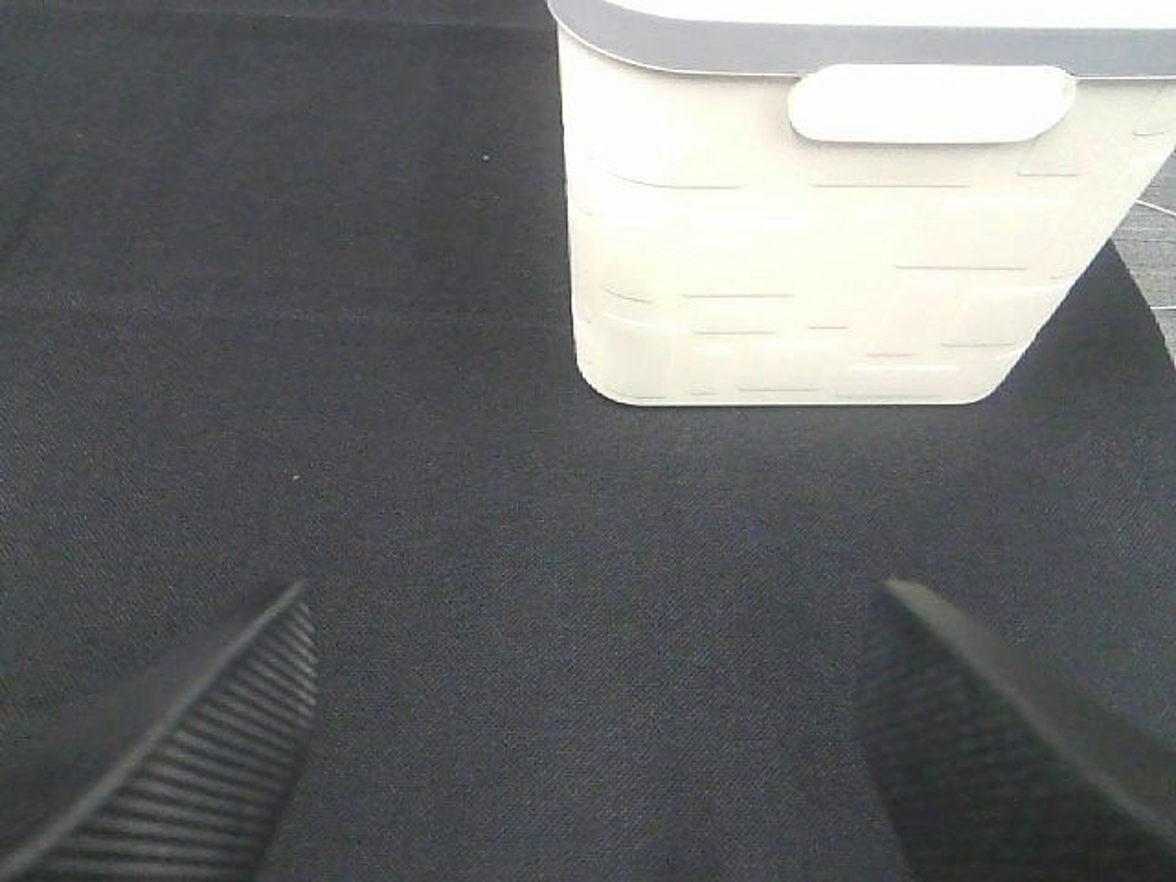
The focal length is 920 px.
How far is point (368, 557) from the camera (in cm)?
40.1
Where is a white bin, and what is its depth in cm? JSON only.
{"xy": [792, 239], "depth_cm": 35.1}
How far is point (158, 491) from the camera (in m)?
0.418
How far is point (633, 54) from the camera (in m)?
0.281
